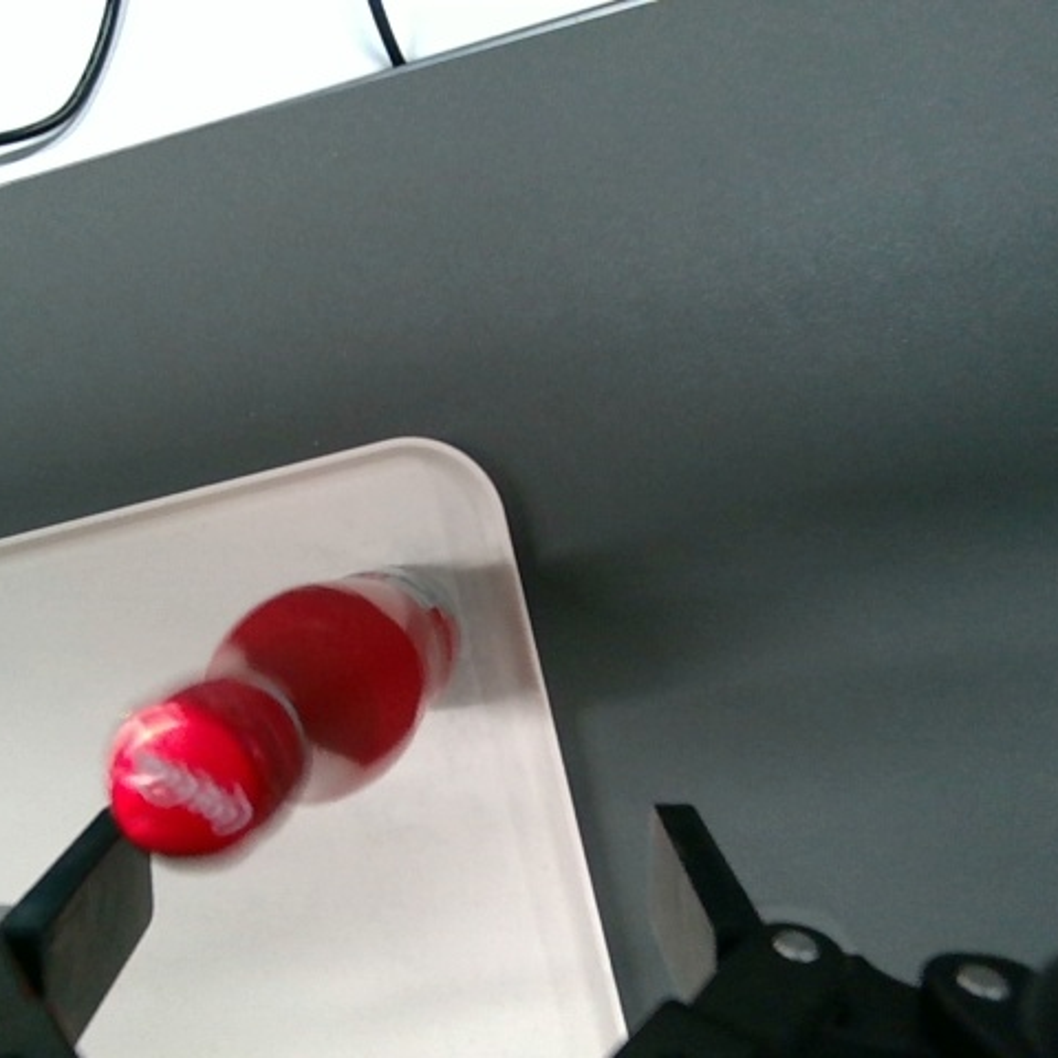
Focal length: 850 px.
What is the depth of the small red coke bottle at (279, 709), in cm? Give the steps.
Actual span ≈ 4.0 cm
Endpoints: (237, 625), (324, 798)
Span in the image = √((324 − 237)² + (798 − 625)²) = 194 px
Depth = focal length × actual span ÷ span in the image = 850 × 4.0 ÷ 194 = 17.5 cm
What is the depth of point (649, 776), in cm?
30.2
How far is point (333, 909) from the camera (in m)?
0.313
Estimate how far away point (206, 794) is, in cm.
12.0
